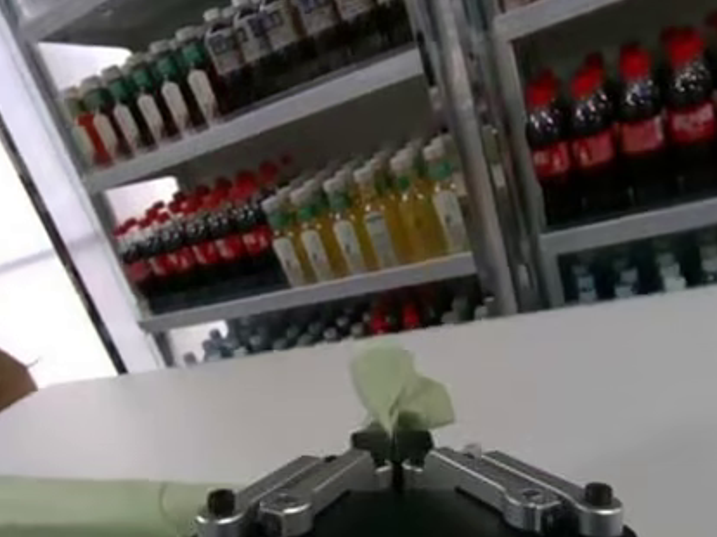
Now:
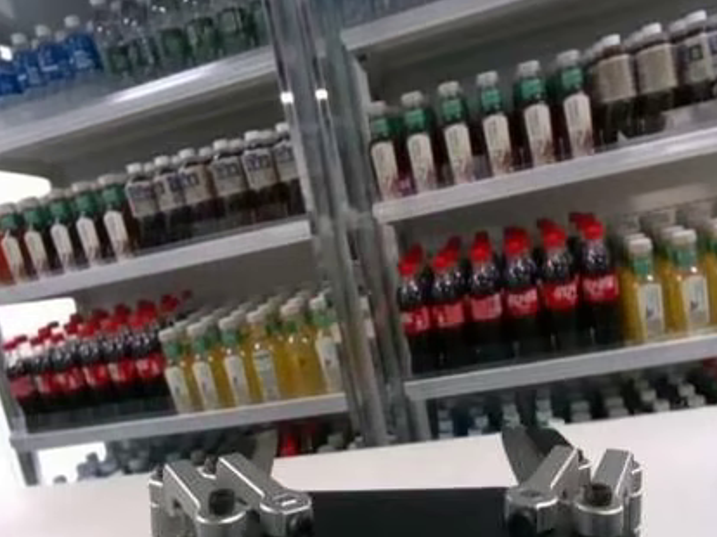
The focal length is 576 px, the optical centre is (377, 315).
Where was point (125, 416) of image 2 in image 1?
[240, 293]
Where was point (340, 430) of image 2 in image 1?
[465, 294]
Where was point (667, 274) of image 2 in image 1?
out of view
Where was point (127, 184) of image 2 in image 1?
[206, 36]
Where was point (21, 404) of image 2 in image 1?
[141, 288]
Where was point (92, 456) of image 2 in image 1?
[215, 333]
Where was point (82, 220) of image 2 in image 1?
[166, 86]
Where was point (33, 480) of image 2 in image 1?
[169, 358]
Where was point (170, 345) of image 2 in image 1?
[275, 215]
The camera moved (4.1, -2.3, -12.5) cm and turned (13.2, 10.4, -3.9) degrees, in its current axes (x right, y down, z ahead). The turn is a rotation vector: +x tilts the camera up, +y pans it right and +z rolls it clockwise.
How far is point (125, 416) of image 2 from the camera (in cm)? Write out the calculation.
Same point in image 1: (240, 293)
Lens distortion: small
Without the rotation = (240, 293) rotated by (-13.2, -10.4, 3.9) degrees = (117, 416)
Shift in x = 117 − 125 = -8 px, too small to triangulate
Depth ≈ 131.7 cm
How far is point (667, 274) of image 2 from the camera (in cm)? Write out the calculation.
Same point in image 1: out of view, so can't triangulate
Depth ≈ 102.3 cm
